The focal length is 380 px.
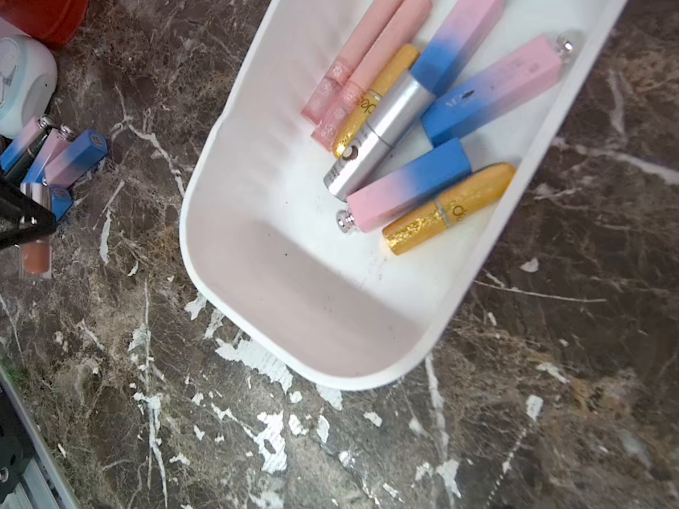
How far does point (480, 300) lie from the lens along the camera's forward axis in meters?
0.224

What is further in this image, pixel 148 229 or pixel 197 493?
pixel 148 229

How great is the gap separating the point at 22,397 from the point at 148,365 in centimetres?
18.1

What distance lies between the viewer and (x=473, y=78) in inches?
8.79

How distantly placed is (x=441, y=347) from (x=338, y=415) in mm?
76

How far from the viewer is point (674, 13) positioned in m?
0.216

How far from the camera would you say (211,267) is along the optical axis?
0.226m

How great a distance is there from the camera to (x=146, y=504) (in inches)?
11.10

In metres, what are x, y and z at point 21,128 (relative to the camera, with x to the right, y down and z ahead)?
(-0.348, -0.128, 0.393)

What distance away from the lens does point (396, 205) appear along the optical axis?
0.751 ft

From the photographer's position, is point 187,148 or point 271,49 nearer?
point 271,49

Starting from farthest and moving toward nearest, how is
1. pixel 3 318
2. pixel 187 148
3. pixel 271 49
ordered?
pixel 3 318, pixel 187 148, pixel 271 49

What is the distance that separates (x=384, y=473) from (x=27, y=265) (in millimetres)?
391

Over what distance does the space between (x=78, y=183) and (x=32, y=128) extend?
84 mm

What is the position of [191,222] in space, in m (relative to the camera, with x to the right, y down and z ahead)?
(-0.091, -0.018, 0.227)

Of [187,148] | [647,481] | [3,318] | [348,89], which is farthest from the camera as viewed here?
[3,318]

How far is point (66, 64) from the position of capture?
41.1cm

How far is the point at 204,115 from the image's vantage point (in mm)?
323

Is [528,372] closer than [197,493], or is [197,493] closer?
[528,372]

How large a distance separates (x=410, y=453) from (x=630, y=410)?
10.7cm

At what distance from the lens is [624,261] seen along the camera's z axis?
204mm

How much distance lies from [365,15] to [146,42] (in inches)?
9.23

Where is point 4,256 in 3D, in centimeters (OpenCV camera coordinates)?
(-38.5, 0.2, 40.3)
